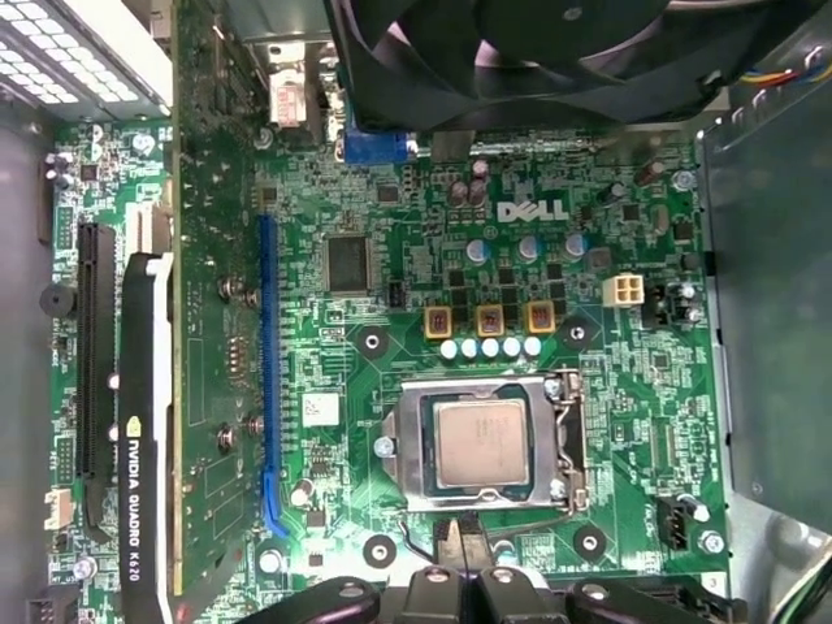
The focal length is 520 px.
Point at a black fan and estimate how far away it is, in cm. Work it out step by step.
Pixel: (429, 64)
Endpoints: (342, 65), (748, 65)
Span in the image = 748 − 342 = 406 px
True span ≈ 9.3 cm
Depth = focal length × true span ÷ span in the image = 520 × 9.3 ÷ 406 = 11.9 cm
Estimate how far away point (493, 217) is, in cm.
19.2
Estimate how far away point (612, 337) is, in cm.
18.9
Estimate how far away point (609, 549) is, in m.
0.184
